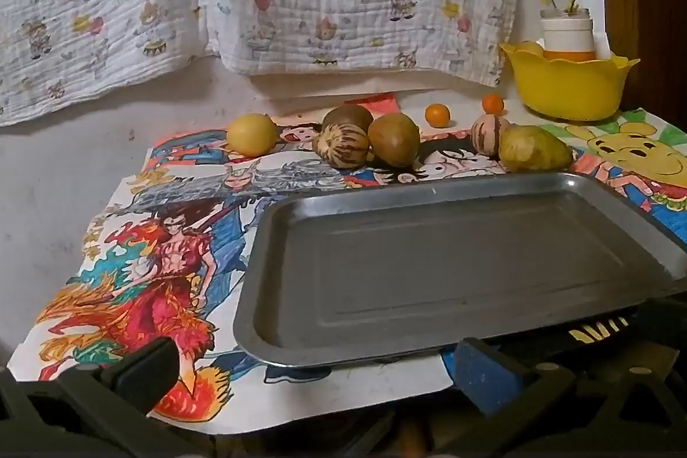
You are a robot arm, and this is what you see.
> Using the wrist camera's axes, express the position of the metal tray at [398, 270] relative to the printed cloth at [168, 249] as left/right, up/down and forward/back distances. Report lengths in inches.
7.1 inches to the right, then 0.5 inches down, then 2.2 inches back
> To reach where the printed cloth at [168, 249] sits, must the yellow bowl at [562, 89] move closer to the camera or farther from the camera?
Closer
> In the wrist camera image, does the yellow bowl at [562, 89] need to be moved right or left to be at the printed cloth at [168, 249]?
Left
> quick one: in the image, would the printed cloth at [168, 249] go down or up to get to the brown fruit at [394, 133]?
Up
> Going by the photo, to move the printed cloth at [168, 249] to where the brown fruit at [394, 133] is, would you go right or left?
Right
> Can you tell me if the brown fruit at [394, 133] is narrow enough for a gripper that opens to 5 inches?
Yes
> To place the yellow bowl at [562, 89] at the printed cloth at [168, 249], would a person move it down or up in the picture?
Down
